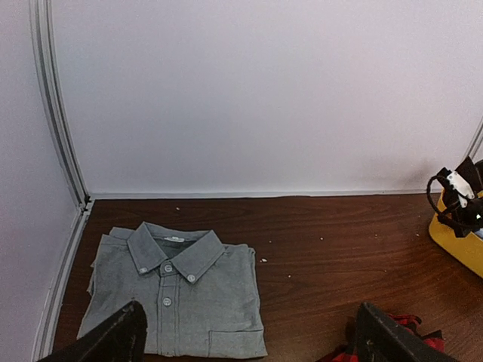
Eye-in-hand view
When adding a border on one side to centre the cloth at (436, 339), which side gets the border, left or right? right
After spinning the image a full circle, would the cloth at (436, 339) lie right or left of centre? right
